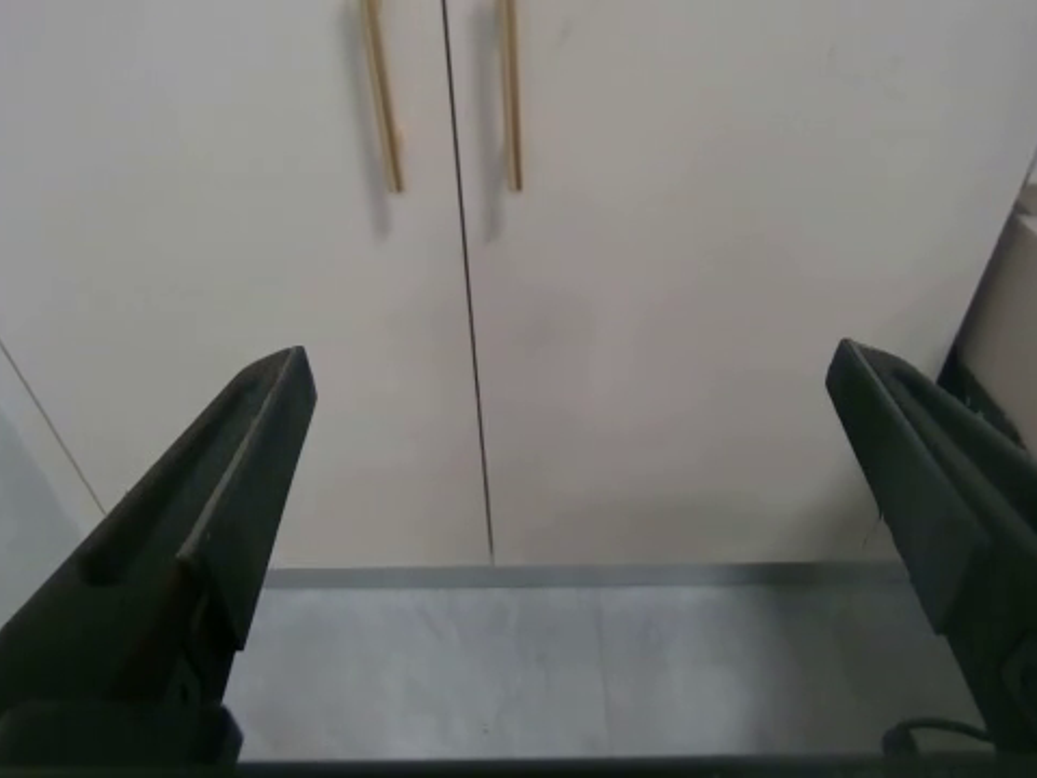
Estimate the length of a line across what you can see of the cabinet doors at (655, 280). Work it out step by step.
True span: about 38.5 cm
Endpoints: (474, 280), (977, 280)
Span in the image = 977 - 474 = 503 px
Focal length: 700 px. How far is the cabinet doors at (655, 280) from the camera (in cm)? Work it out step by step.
Distance = focal length * true span / span in the image = 700 * 38.5 / 503 = 53.6 cm
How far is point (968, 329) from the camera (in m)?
0.57
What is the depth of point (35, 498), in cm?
64.2
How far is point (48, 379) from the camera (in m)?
0.58
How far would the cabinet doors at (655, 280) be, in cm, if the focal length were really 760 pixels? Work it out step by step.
Distance = focal length * true span / span in the image = 760 * 38.5 / 503 = 58.2 cm
